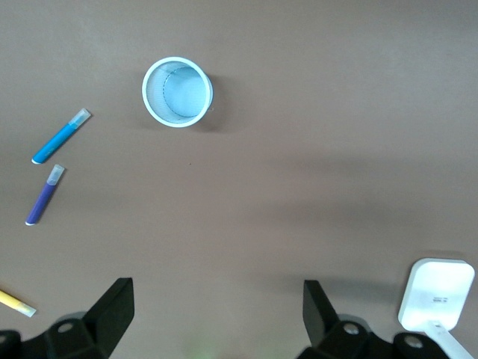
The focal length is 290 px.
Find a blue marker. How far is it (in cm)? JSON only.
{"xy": [84, 115], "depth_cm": 47.8}
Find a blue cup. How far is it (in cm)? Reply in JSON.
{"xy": [176, 86], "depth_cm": 46.7}
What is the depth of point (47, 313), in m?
0.59
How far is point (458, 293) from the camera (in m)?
0.57
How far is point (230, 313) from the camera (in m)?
0.60
